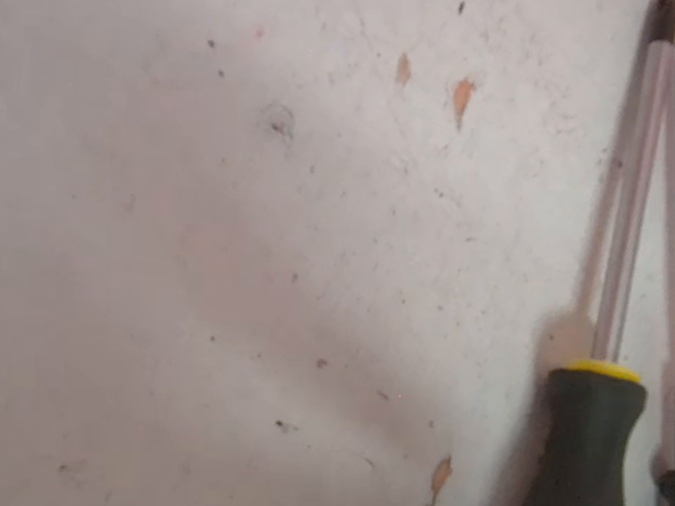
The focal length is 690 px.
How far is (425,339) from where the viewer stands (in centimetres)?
12.0

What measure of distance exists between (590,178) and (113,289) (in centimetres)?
9.2

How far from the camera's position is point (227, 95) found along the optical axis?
107 millimetres

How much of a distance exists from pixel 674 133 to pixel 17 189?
127mm

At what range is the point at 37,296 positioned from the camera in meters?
0.09

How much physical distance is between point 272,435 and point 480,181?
56 mm

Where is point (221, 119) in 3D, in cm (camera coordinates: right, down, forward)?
(-1.7, -1.7, 10.6)

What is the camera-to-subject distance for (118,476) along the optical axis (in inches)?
3.80

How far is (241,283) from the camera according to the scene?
10.6 cm

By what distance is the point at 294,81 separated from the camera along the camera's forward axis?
0.366 feet

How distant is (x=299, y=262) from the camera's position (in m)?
0.11

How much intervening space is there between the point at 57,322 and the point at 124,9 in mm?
41

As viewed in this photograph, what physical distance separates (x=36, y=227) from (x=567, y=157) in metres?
0.10

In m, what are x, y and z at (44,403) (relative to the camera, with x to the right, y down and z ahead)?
(-0.039, 0.019, 0.093)

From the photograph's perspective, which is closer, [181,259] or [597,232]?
[181,259]

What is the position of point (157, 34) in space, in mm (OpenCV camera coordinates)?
(-25, -27, 103)

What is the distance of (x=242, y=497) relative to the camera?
0.10 meters

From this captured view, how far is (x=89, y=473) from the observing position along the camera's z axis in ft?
0.31

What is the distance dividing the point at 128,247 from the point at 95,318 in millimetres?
10

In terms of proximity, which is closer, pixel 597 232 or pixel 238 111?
pixel 238 111
